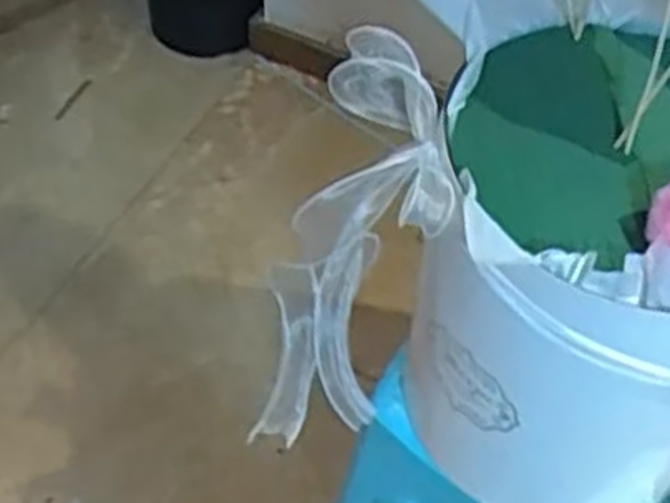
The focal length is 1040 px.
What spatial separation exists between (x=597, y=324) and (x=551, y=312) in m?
0.024

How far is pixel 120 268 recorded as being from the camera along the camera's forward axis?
4.460 ft

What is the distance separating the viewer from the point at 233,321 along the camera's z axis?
4.227 ft

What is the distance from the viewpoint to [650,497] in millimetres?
671

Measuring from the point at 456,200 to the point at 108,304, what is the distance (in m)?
0.866

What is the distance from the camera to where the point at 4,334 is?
1273mm

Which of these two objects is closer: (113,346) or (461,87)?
(461,87)

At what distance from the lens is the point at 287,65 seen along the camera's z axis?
5.289 feet

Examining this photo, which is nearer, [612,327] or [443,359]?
[612,327]

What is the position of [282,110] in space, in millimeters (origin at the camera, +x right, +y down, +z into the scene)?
(-75, -201, 1506)

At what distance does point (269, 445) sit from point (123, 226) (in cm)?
40.8

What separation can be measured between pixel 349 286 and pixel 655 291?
0.235 metres

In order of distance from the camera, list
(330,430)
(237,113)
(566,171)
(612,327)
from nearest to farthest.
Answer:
1. (612,327)
2. (566,171)
3. (330,430)
4. (237,113)

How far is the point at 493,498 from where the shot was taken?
2.322 feet

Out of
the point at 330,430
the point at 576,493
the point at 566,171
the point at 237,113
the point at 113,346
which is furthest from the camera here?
the point at 237,113

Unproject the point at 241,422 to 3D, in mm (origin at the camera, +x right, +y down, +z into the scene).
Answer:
(-107, 196, 1193)

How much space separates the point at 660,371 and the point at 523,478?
18.7 cm

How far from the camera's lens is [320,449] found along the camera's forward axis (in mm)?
1140

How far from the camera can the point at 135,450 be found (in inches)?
46.52

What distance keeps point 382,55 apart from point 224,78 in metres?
0.976

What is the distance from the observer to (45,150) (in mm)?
1449

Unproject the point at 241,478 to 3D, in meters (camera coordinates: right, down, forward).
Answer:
(-0.103, 0.251, 1.144)

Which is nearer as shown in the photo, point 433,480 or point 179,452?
point 433,480
